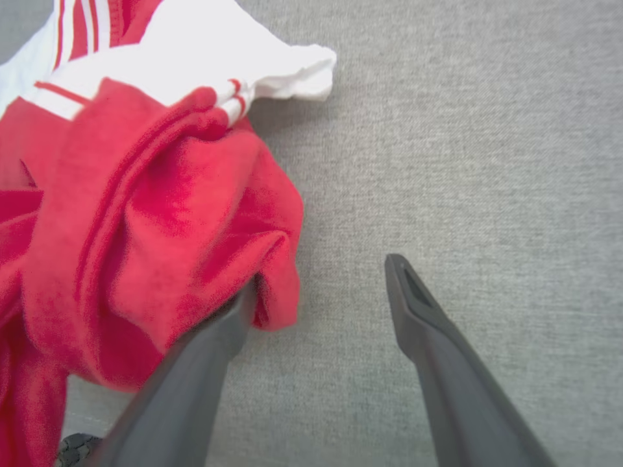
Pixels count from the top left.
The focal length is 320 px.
**Question:** What's the camera's distance to the spot at pixel <395, 175>? In centimetres, please. Return JSON.
**Answer:** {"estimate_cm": 13.2}

**Question:** camera to the spot at pixel <79, 165> distance pls
In centimetres, please. Return JSON.
**Answer:** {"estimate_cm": 7.9}

**Question:** Give me the range from the camera to the spot at pixel <270, 449>. In centimetres, please. Return JSON.
**Answer:** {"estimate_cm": 12.8}

**Question:** Say the depth of the spot at pixel <387, 364>. In centimetres, please. Return JSON.
**Answer:** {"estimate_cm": 11.9}

**Question:** What depth does the camera see the spot at pixel <230, 338> at? In centimetres, please. Return JSON.
**Answer:** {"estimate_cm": 8.2}

**Question:** If I'm looking through this camera, how far away is the spot at pixel <568, 366>? In centimetres, please. Return JSON.
**Answer:** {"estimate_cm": 10.4}

